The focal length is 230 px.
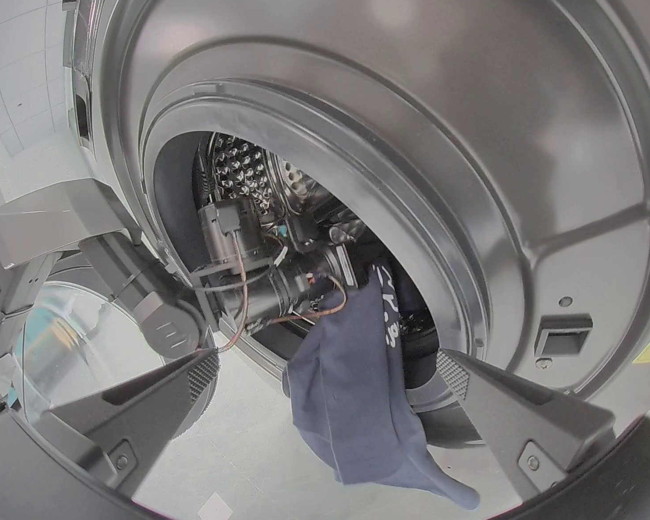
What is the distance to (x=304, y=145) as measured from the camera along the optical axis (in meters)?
0.07

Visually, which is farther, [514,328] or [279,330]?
[279,330]

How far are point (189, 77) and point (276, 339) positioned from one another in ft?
1.05

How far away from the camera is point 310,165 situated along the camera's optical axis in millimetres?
71

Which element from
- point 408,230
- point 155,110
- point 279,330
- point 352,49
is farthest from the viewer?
point 279,330

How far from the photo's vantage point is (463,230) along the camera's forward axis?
0.06 meters

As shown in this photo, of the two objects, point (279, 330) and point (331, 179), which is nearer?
point (331, 179)

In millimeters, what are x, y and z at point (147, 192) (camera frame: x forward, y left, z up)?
(170, 160, 58)

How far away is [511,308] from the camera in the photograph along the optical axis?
69 mm

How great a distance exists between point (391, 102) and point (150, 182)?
0.20 meters

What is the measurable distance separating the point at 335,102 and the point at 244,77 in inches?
1.45

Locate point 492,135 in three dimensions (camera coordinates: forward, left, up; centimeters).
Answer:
(4.1, -3.9, 2.8)

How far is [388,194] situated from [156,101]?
0.14 meters

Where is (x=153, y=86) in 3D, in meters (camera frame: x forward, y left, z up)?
(0.087, 0.096, 0.093)

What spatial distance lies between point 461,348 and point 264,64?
133mm

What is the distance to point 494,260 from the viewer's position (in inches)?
2.46

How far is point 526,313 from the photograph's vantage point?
0.07 metres

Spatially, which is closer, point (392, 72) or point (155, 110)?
point (392, 72)

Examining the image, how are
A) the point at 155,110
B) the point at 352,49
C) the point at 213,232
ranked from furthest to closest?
the point at 213,232 → the point at 155,110 → the point at 352,49

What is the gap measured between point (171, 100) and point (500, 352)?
0.19 m

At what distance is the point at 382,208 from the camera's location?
0.225ft

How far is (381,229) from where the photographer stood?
7.4 centimetres

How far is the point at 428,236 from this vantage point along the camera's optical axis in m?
0.07
